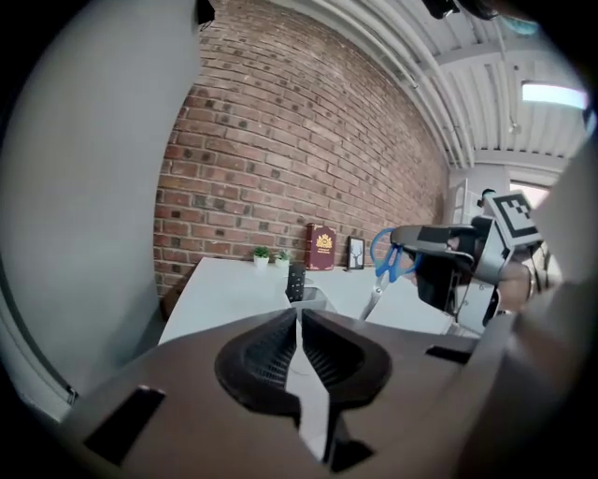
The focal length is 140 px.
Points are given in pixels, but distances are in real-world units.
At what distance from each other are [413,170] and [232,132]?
1510 mm

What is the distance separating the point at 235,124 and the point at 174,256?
23.76 inches

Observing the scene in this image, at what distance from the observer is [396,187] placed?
3.166 ft

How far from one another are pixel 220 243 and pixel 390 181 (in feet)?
3.858

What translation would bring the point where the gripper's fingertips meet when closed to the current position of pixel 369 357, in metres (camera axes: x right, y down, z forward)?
(0.021, -0.005, -0.066)

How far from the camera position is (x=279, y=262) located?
1.989ft

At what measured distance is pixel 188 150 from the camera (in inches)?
16.14

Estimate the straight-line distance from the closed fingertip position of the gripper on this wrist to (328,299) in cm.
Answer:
18.3

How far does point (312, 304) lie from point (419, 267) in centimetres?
19.3

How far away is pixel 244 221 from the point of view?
0.573m

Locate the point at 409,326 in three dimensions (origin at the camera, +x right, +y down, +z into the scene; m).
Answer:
(0.357, 0.281, 0.337)

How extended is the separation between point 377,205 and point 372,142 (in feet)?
1.414

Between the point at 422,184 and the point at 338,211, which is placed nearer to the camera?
the point at 338,211

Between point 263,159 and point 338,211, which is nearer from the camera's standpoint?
point 263,159

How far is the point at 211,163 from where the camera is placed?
46.3 centimetres

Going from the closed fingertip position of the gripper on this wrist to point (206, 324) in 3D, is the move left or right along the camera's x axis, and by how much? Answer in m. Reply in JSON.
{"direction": "left", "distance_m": 0.192}

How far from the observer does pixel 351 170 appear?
743 millimetres

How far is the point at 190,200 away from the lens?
46.2cm

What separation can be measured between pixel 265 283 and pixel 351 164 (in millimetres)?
774

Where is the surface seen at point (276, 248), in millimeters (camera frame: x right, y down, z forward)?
(-103, 44, 661)

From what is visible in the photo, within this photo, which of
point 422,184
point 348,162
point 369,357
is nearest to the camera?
point 369,357

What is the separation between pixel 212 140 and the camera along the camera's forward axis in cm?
44.0

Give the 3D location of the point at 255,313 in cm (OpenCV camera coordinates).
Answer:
(-10.1, 17.9, 30.7)

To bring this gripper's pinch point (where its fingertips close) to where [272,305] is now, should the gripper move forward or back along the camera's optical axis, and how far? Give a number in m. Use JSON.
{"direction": "forward", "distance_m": 0.246}

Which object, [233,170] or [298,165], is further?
[298,165]

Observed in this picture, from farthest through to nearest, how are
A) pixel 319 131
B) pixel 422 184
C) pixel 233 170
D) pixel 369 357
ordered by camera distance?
pixel 422 184, pixel 319 131, pixel 233 170, pixel 369 357

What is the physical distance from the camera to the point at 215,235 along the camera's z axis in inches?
21.04
